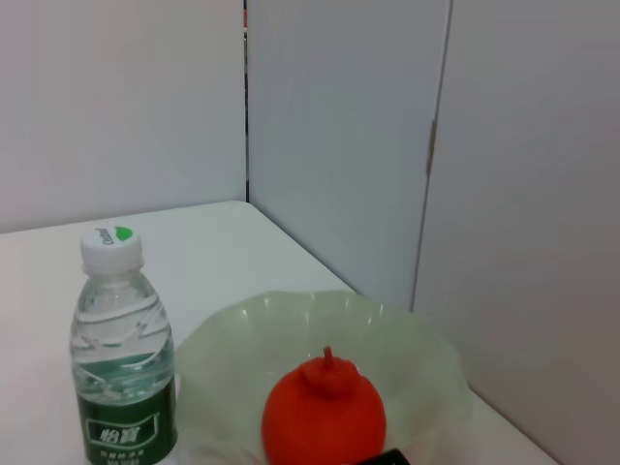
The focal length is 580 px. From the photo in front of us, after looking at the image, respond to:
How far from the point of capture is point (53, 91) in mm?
709

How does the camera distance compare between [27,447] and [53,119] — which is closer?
[27,447]

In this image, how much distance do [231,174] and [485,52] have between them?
499 millimetres

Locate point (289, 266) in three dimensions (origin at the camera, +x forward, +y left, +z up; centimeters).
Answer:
(69.2, 3.3, -3.9)

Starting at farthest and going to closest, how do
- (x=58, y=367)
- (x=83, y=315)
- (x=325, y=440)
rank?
(x=58, y=367)
(x=325, y=440)
(x=83, y=315)

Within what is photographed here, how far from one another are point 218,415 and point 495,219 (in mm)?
250

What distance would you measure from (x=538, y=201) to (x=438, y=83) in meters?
0.132

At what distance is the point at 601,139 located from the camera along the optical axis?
359 mm

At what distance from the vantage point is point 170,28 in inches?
29.15

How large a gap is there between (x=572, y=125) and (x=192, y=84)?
53.7 cm

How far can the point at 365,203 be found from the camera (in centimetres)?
60.2

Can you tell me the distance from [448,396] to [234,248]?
14.92 inches

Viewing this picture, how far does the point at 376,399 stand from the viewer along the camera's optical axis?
0.409 metres

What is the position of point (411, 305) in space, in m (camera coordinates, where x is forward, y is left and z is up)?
(0.562, -0.091, -0.069)

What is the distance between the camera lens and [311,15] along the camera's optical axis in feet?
2.078

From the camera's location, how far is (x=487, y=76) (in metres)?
0.429

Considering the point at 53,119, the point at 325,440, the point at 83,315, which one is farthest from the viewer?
the point at 53,119

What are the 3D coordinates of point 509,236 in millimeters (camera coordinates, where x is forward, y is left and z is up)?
(437, -143, -2)

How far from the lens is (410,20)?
49.4cm

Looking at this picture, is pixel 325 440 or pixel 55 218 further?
pixel 55 218

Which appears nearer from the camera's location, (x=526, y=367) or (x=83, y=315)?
(x=83, y=315)

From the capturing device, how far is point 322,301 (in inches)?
20.68

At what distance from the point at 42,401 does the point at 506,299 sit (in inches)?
14.55
